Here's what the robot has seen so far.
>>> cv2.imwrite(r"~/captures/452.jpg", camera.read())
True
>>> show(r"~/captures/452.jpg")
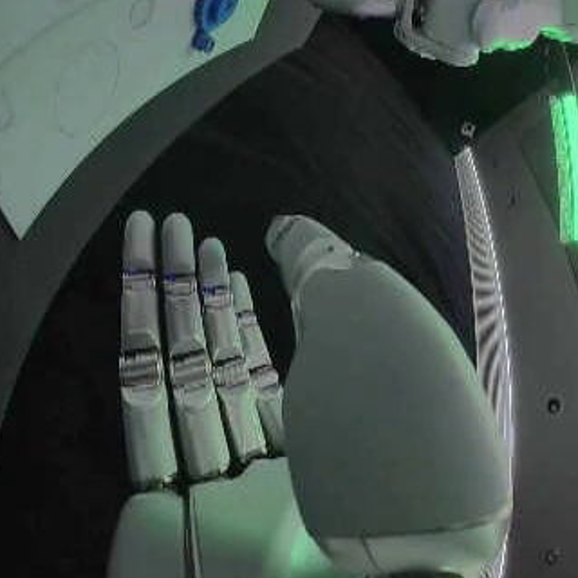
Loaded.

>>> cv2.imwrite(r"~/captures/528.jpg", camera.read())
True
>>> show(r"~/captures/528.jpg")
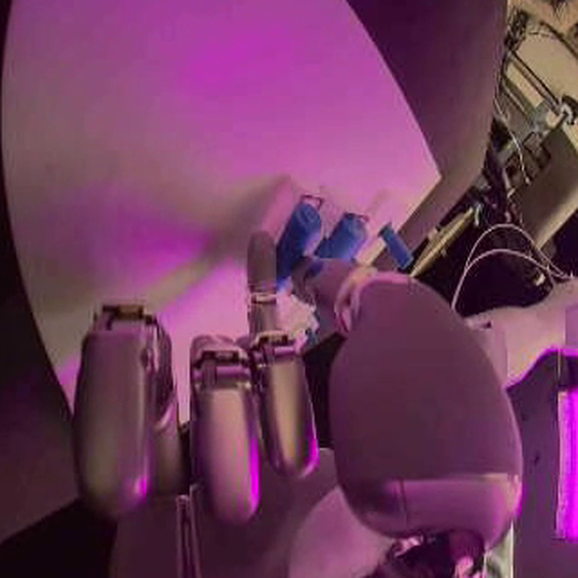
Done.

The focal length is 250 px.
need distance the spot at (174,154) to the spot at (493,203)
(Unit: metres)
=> approximately 0.84 m
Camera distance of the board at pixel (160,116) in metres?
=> approximately 0.06 m
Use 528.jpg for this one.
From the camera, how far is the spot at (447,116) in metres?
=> approximately 0.17 m
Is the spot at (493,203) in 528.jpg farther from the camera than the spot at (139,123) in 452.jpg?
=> yes
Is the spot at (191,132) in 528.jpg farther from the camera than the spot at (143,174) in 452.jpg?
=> no
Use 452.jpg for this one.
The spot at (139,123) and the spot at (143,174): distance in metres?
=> approximately 0.08 m
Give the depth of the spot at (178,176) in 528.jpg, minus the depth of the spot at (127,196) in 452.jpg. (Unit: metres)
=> -0.20 m
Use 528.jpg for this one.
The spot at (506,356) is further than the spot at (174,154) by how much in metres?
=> approximately 0.20 m
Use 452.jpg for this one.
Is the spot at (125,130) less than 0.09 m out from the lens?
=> no
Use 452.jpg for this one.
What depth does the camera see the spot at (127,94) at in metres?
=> approximately 0.18 m
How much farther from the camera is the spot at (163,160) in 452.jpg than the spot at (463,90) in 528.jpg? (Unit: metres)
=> 0.16 m
